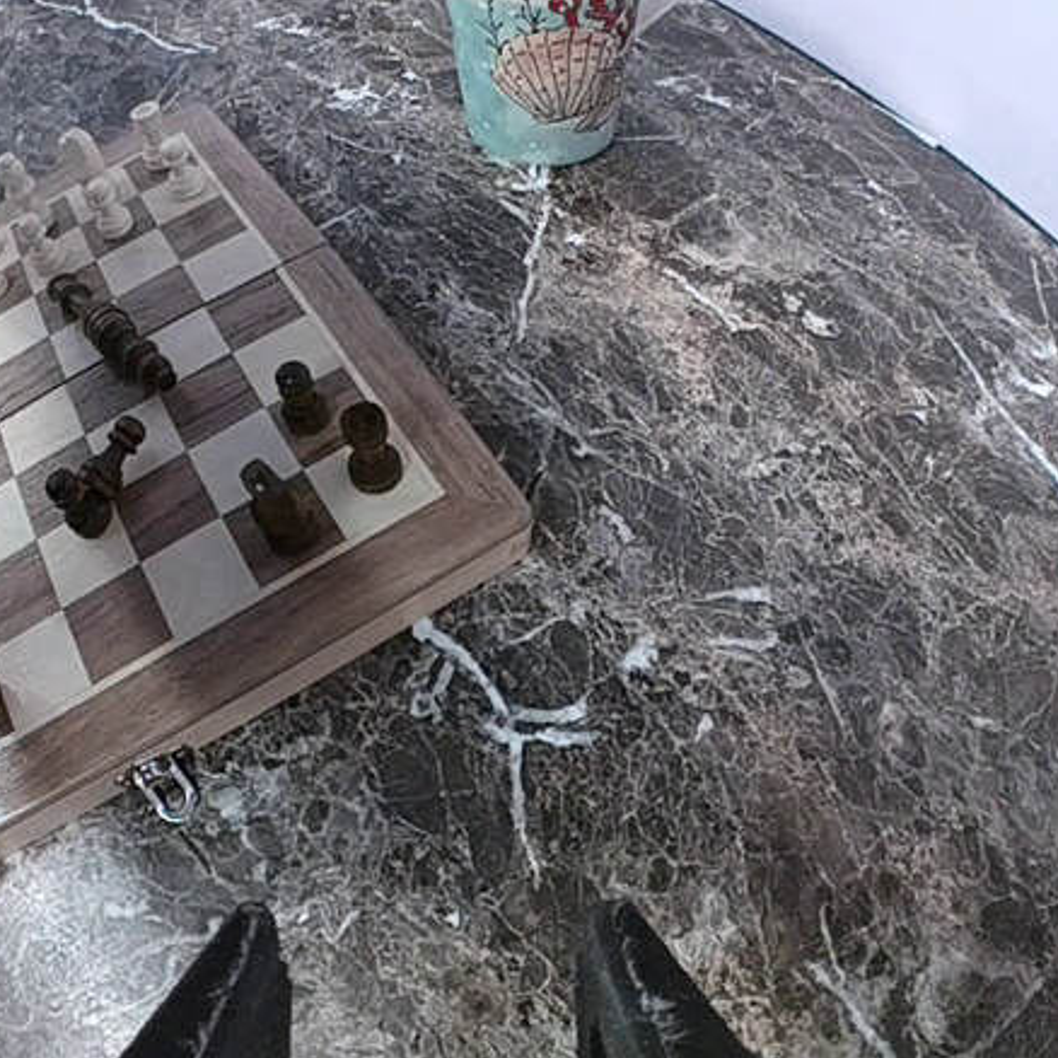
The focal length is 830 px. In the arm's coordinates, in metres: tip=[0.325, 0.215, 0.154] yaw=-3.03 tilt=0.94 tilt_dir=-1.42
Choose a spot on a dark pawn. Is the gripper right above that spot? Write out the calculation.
Dark pawn: pixel (373, 464)
Where the gripper would land: (460, 933)
Offset right in the image ≈ -0.023 m
Offset up in the image ≈ 0.134 m
Image right, in the arm's axes = (cos(yaw), sin(yaw)) = (cos(-3.03), sin(-3.03)) = (-0.994, -0.111)
Image up, in the arm's axes = (-sin(yaw), cos(yaw)) = (0.111, -0.994)
Move = offset right × image right + offset up × image up = -0.023 × (-0.994, -0.111) + 0.134 × (0.111, -0.994) = (0.038, -0.131) m
Target = tip + move = (0.325, 0.215) + (0.038, -0.131) = (0.363, 0.084) m
Distance to move = √(0.038² + (-0.131)²) = 0.136 m
Lined up (within 0.02 m)? 0.136 ≥ 0.02, so no
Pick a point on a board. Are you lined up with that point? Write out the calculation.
Board: pixel (148, 638)
Where the gripper would land: (460, 933)
Offset right in the image ≈ -0.094 m
Offset up in the image ≈ 0.085 m
Image right, in the arm's axes = (cos(yaw), sin(yaw)) = (cos(-3.03), sin(-3.03)) = (-0.994, -0.111)
Image up, in the arm's axes = (-sin(yaw), cos(yaw)) = (0.111, -0.994)
Move = offset right × image right + offset up × image up = -0.094 × (-0.994, -0.111) + 0.085 × (0.111, -0.994) = (0.103, -0.074) m
Target = tip + move = (0.325, 0.215) + (0.103, -0.074) = (0.428, 0.141) m
Distance to move = √(0.103² + (-0.074)²) = 0.127 m
Lined up (within 0.02 m)? 0.127 ≥ 0.02, so no
